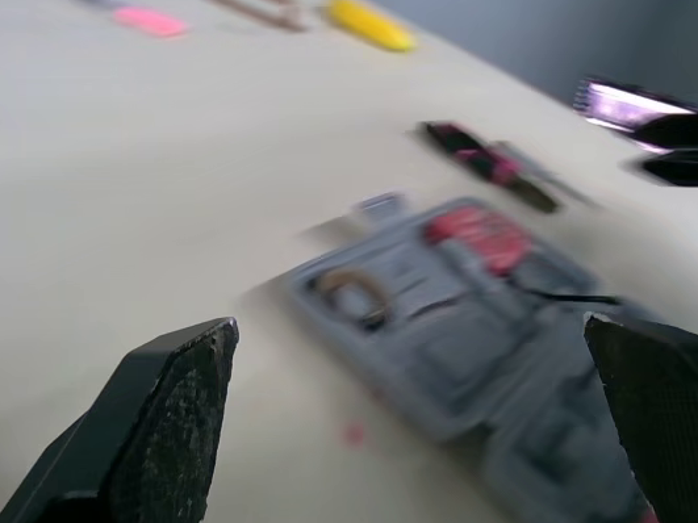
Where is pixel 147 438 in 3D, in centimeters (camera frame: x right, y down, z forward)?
(-2.4, 2.2, 6.3)

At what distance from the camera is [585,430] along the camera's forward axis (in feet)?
0.766

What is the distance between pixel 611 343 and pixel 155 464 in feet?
0.247

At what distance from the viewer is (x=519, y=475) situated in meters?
0.198

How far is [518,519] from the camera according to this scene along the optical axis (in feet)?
0.637

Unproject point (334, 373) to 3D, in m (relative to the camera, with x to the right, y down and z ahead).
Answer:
(-0.006, 0.051, 0.234)

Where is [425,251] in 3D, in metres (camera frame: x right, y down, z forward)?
(0.048, -0.006, 0.321)

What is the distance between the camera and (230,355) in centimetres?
10.4

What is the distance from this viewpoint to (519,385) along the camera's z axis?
0.239 metres

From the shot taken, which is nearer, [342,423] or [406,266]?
[342,423]

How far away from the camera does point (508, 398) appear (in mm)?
228

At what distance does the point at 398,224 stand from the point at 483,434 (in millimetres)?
152

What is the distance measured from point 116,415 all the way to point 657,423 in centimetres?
7.6

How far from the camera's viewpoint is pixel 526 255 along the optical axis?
1.151ft

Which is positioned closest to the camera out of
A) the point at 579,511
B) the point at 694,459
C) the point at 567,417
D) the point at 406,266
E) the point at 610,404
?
the point at 694,459

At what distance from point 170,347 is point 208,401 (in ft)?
0.045

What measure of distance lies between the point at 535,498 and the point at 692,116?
293 millimetres

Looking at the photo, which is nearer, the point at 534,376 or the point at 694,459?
the point at 694,459

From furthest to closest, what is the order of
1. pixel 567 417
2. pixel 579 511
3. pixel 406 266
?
pixel 406 266, pixel 567 417, pixel 579 511

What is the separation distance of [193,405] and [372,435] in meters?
0.146

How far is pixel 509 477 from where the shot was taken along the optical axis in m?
0.197

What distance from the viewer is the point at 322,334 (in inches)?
9.91

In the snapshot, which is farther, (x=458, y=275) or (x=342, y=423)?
(x=458, y=275)
